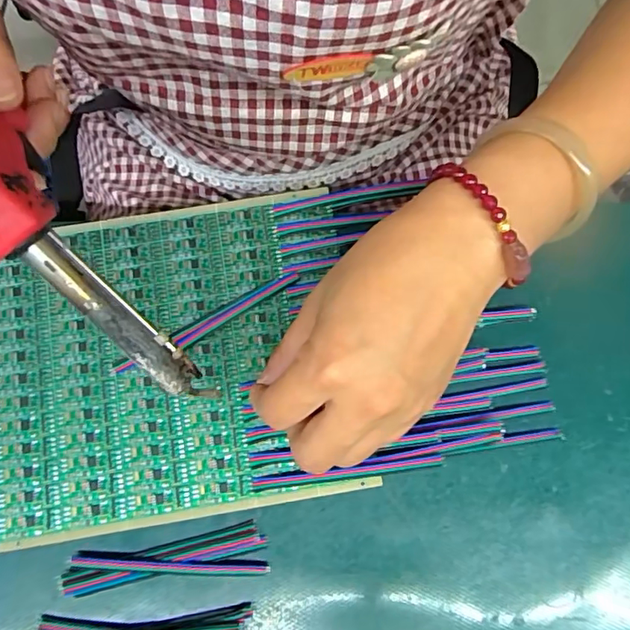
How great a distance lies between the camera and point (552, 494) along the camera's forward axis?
9.91 inches

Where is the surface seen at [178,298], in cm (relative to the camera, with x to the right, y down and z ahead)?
(-7.5, -0.9, 26.9)

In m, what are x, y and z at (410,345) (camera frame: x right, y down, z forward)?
(0.037, 0.012, 0.191)

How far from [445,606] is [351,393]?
135mm

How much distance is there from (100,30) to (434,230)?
16.5cm

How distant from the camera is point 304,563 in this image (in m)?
0.244

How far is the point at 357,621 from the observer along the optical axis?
23.8cm

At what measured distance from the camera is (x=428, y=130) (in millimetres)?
380

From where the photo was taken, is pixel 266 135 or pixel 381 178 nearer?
pixel 266 135

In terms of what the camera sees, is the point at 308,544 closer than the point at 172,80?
Yes

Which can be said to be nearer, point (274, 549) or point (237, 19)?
point (237, 19)

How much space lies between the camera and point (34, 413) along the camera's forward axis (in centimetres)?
25.6

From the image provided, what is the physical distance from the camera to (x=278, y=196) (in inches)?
11.02

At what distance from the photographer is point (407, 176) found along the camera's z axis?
15.14 inches

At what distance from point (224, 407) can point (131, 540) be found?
0.079 m

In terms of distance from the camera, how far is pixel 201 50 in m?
0.211

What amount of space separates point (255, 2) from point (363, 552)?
0.819ft

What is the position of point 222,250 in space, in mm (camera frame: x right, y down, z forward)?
(-52, -36, 274)

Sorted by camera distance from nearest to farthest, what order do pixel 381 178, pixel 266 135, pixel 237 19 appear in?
pixel 237 19
pixel 266 135
pixel 381 178

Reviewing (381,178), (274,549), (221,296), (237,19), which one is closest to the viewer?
(237,19)

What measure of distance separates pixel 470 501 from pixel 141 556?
0.169 metres

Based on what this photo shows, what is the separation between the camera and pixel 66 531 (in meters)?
0.244

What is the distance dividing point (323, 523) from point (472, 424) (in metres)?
0.091
